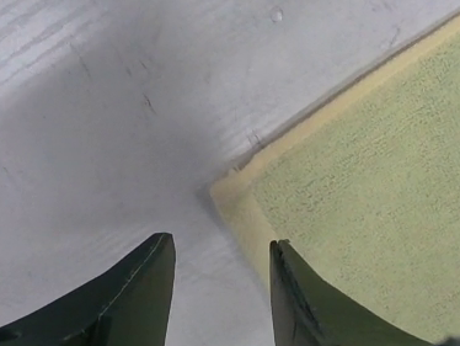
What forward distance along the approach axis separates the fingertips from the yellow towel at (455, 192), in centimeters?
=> The yellow towel at (455, 192): 4.4 centimeters.
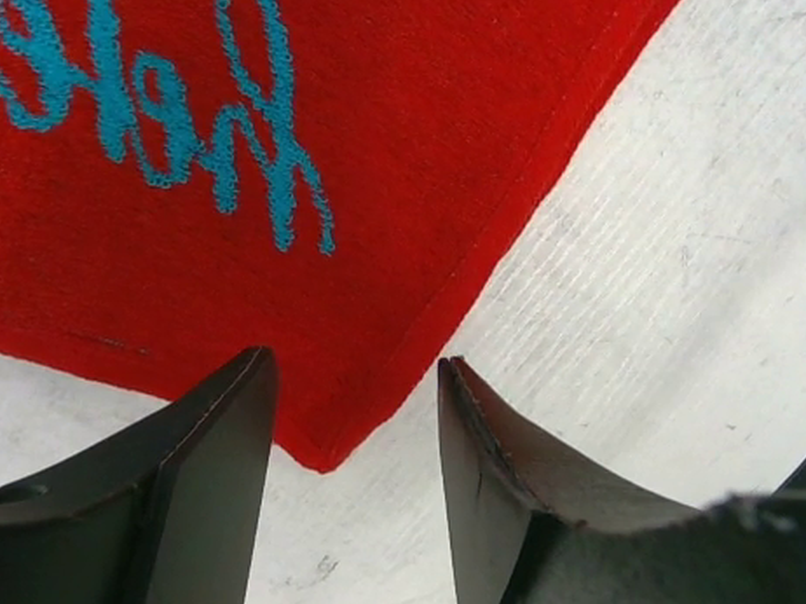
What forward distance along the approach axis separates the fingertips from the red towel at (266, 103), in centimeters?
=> The red towel at (266, 103): 4.5 centimeters.
